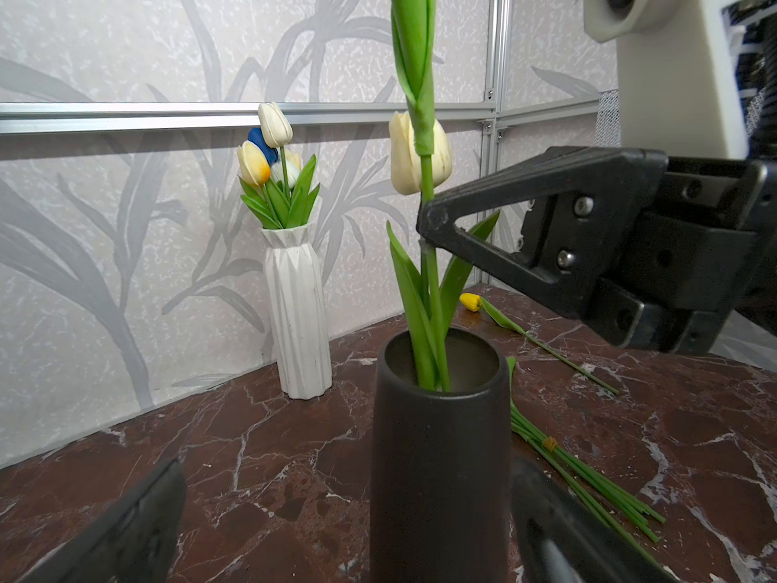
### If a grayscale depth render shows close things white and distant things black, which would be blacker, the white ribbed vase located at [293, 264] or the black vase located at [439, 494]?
The white ribbed vase

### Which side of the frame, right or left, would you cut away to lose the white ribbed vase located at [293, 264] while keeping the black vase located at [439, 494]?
Left

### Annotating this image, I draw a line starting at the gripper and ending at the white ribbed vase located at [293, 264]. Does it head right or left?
Left

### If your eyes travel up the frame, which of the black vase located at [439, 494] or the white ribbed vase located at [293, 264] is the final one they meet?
The white ribbed vase

